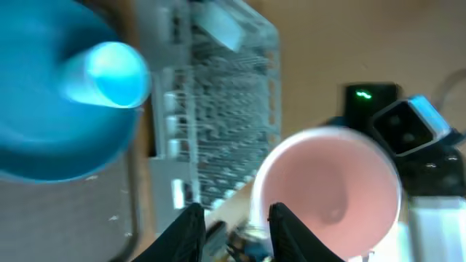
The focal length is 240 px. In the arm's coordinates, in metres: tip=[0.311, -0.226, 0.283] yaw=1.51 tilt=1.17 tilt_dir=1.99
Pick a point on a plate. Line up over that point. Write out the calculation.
Plate: pixel (44, 138)
Where the gripper would land: left of the picture
Error right in the picture: about 0.068 m
Error up in the picture: about 0.020 m
Picture right, in the arm's axes = (cos(yaw), sin(yaw)) = (cos(1.51), sin(1.51)) = (0.061, 0.998)
Picture up, in the arm's axes = (-sin(yaw), cos(yaw)) = (-0.998, 0.061)
Move = error right * picture right + error up * picture up = 0.068 * (0.061, 0.998) + 0.020 * (-0.998, 0.061) = (-0.016, 0.069) m
New position = tip + move = (0.311, -0.226) + (-0.016, 0.069) = (0.295, -0.157) m
Distance to move = sqrt((-0.016)^2 + 0.069^2) = 0.071 m
Already lined up (within 0.02 m)? 0.071 >= 0.02, so no
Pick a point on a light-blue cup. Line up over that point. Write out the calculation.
Light-blue cup: pixel (109, 73)
Where the gripper would land: left of the picture
Error right in the picture: about 0.109 m
Error up in the picture: about 0.101 m
Picture right, in the arm's axes = (cos(yaw), sin(yaw)) = (cos(1.51), sin(1.51)) = (0.061, 0.998)
Picture up, in the arm's axes = (-sin(yaw), cos(yaw)) = (-0.998, 0.061)
Move = error right * picture right + error up * picture up = 0.109 * (0.061, 0.998) + 0.101 * (-0.998, 0.061) = (-0.094, 0.115) m
New position = tip + move = (0.311, -0.226) + (-0.094, 0.115) = (0.217, -0.111) m
Distance to move = sqrt((-0.094)^2 + 0.115^2) = 0.149 m
Already lined up (within 0.02 m)? 0.149 >= 0.02, so no
